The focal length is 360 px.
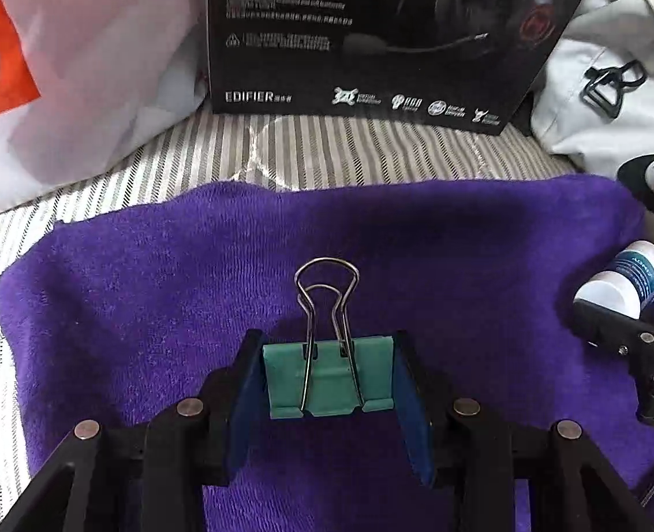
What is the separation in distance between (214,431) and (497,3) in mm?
220

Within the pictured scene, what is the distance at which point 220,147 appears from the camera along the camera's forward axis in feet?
0.600

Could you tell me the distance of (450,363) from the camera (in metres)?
0.140

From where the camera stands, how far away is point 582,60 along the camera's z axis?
16.6cm

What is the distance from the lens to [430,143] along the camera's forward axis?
0.213 metres

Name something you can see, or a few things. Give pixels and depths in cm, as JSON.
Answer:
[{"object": "green binder clip", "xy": [329, 377], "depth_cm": 10.8}, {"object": "striped bedsheet", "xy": [309, 149], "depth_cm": 19.3}, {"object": "purple towel", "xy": [229, 264], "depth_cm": 13.1}]

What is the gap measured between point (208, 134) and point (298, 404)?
15.4cm

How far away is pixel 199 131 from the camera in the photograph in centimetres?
18.5

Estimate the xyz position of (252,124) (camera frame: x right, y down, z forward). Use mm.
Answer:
(-44, -83, 195)

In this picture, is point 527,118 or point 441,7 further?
point 527,118

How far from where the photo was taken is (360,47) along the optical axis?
16.2 centimetres

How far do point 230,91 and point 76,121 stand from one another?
0.091 meters

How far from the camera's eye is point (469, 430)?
67mm

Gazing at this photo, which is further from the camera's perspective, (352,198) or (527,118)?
(527,118)

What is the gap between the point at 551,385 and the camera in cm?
14.1

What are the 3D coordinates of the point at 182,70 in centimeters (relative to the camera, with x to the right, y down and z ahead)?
(-7.8, -10.4, 15.8)

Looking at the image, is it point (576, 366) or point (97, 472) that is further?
point (576, 366)

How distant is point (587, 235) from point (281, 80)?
0.682ft
